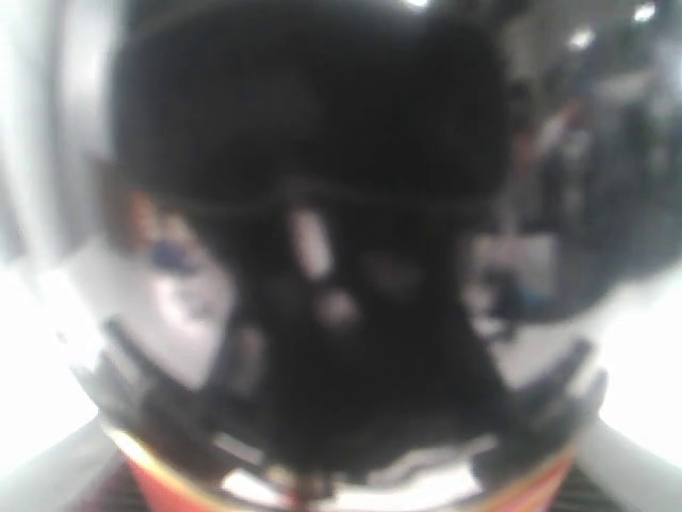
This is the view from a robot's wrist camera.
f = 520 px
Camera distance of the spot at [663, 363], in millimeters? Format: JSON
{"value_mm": 363}
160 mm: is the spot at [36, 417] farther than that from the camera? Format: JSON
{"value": true}
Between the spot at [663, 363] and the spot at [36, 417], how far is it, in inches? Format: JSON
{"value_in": 16.2}
